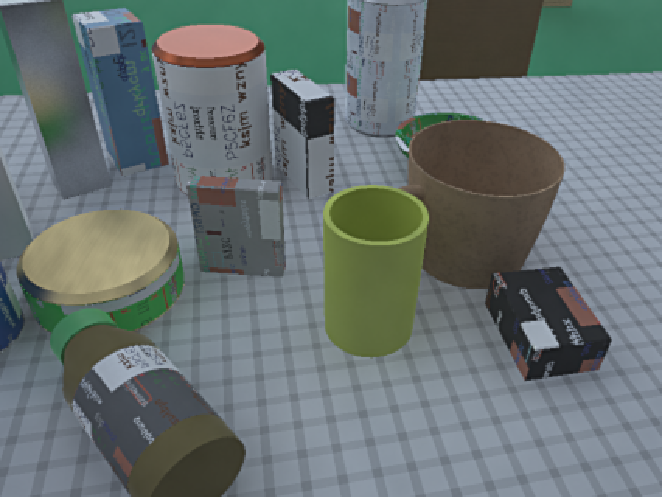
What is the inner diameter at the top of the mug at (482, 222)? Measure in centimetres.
Approx. 9.3 cm.
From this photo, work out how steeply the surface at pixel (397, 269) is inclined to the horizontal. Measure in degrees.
Approx. 89 degrees.
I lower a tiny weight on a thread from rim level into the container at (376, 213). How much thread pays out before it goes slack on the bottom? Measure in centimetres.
Approx. 7.5 cm.
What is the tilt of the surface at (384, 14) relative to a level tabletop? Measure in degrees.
Approx. 90 degrees.
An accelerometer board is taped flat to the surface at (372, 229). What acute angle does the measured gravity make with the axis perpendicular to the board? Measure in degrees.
Approx. 90 degrees.
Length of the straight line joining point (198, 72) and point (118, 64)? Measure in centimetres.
Approx. 8.1 cm.
